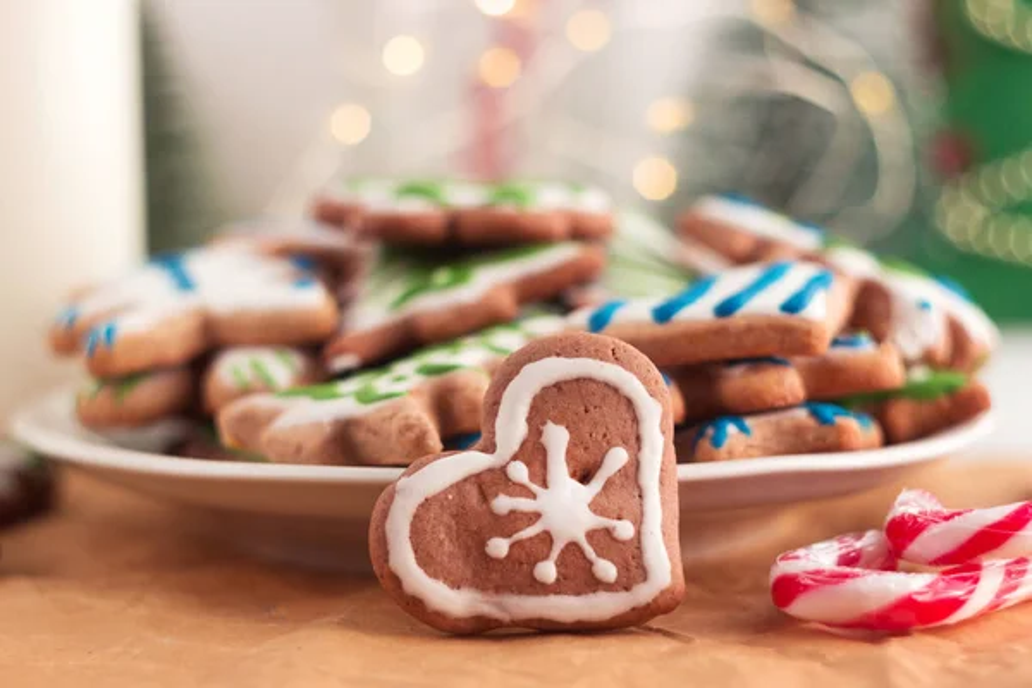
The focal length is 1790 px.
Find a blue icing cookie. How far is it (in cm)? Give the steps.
Location: (724, 296)
Edges: (577, 320), (831, 282)
Size in the image = sqrt((831 - 577)^2 + (320 - 282)^2) = 257 px
Real size: about 6.1 cm
Distance = focal length * real size / size in the image = 1790 * 6.1 / 257 = 42.5 cm
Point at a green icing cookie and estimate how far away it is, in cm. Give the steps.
Location: (429, 363)
Edges: (281, 398), (559, 322)
Size in the image = sqrt((559 - 281)^2 + (398 - 322)^2) = 288 px
Real size: about 6.9 cm
Distance = focal length * real size / size in the image = 1790 * 6.9 / 288 = 42.9 cm
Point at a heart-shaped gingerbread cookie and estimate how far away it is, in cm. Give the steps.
Location: (542, 499)
Edges: (411, 613), (666, 393)
Size in the image = sqrt((666 - 411)^2 + (613 - 393)^2) = 337 px
Real size: about 6.9 cm
Distance = focal length * real size / size in the image = 1790 * 6.9 / 337 = 36.6 cm
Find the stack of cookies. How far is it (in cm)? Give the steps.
Location: (506, 282)
Edges: (59, 324), (995, 331)
Size in the image = sqrt((995 - 59)^2 + (331 - 324)^2) = 936 px
Real size: about 24.8 cm
Distance = focal length * real size / size in the image = 1790 * 24.8 / 936 = 47.4 cm
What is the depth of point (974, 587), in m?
0.370
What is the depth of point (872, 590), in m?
0.365
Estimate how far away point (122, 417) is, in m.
0.473
